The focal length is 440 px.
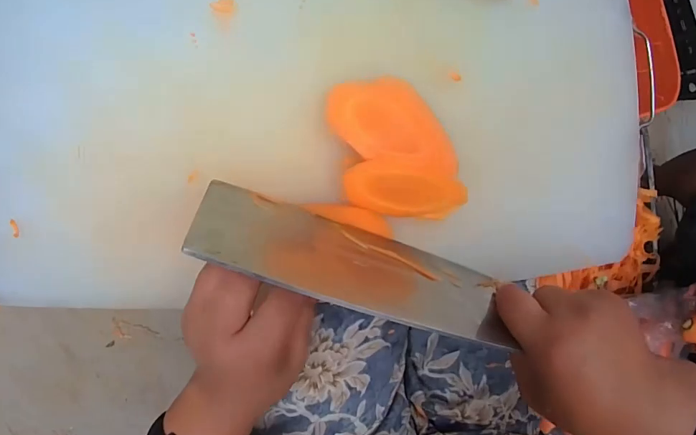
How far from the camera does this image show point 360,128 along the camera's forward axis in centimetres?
27.0

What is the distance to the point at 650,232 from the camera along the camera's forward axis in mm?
593

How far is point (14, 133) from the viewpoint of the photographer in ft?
0.755

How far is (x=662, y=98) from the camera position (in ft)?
1.677

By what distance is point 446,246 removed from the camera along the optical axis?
322 mm

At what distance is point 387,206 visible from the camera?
28.8cm

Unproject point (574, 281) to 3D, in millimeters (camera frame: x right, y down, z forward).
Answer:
(352, 99, 609)

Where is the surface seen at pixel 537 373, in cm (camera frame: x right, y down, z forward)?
(10.4, 8.2, 21.0)

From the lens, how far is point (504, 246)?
0.330 m

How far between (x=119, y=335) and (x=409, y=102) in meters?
0.681

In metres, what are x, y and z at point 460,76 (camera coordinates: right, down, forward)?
(0.082, -0.098, 0.295)

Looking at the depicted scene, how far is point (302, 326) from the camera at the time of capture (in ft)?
0.855

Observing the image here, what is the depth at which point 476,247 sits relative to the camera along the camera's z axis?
1.070ft
